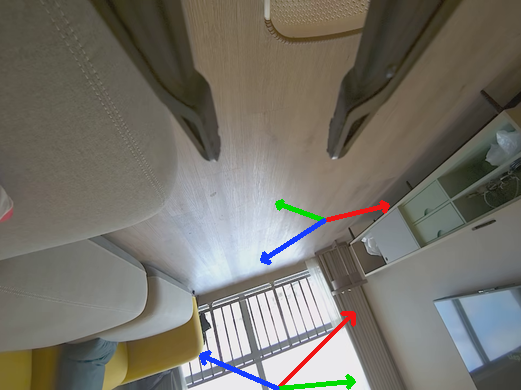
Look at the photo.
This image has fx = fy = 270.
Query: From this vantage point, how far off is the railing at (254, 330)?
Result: Around 3.19 m
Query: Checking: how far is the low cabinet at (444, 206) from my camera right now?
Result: Around 1.42 m
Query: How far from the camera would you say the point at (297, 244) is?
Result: Around 2.52 m
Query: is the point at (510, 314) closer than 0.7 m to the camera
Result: Nope
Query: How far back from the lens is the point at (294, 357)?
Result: Around 3.07 m
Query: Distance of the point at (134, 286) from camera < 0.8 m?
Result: Nope
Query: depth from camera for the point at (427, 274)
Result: Around 2.07 m
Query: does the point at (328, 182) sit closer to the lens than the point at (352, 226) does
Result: Yep
